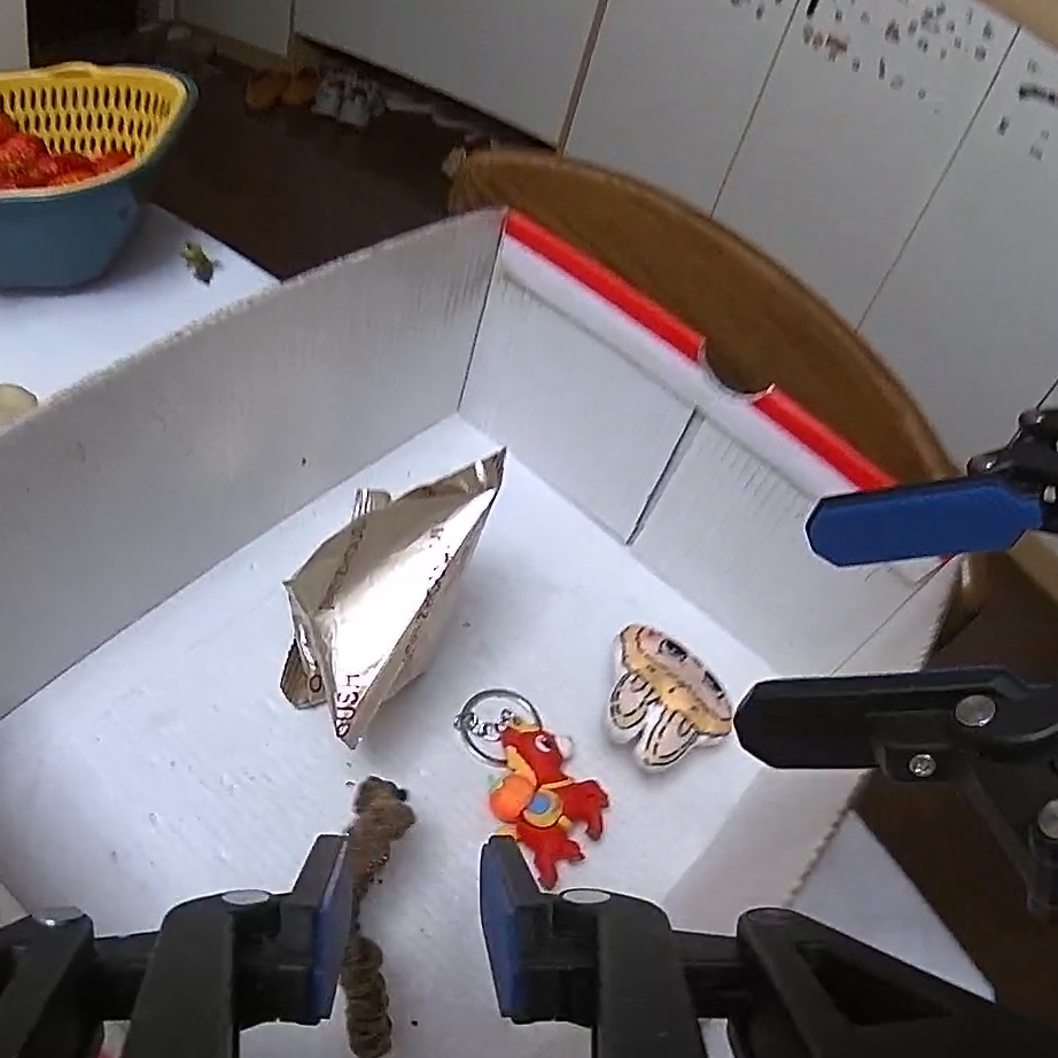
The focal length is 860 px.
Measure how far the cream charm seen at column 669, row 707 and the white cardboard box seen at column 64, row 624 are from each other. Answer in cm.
Estimated: 20.5cm.
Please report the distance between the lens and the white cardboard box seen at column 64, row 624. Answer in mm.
Maybe 269mm.
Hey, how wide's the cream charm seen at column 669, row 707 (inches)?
1.7in or so.
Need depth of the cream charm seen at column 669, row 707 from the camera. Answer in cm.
About 28.3cm from the camera.
